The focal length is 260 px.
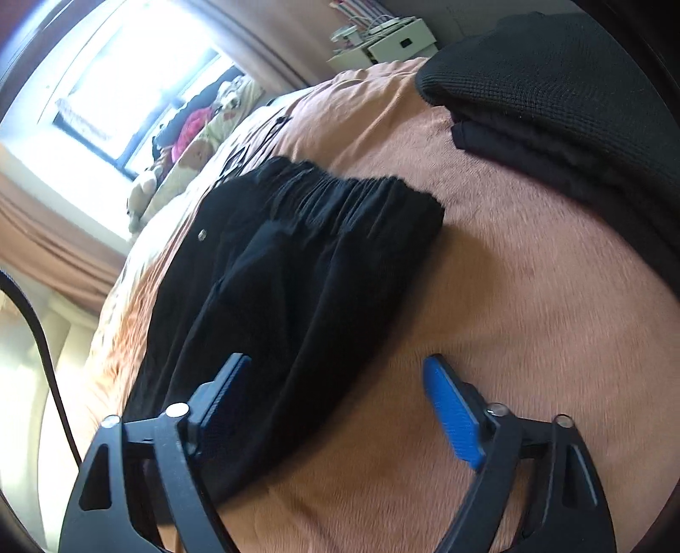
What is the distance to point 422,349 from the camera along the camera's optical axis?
120 millimetres

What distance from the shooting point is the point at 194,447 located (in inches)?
2.37

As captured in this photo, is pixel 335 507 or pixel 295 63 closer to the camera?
pixel 335 507

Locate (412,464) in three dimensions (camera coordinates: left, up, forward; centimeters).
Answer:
(-3.2, -7.3, 9.5)

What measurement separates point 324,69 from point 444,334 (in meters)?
1.505

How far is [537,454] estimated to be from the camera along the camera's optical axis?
0.179 feet

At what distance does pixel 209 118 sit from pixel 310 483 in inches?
62.03

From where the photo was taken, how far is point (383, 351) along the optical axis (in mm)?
132

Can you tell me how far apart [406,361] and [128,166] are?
218.3 centimetres

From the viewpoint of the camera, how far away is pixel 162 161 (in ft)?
3.867

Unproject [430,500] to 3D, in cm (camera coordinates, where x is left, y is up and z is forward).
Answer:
(-3.8, -8.4, 8.0)

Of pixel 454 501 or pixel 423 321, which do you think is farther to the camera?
pixel 423 321

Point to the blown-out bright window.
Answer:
[140, 98]

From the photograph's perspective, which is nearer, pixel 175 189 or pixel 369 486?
pixel 369 486

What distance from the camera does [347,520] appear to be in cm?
9.5

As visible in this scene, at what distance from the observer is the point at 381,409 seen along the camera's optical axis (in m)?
0.118

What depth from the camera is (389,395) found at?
0.391ft

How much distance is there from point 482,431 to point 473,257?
3.40 inches
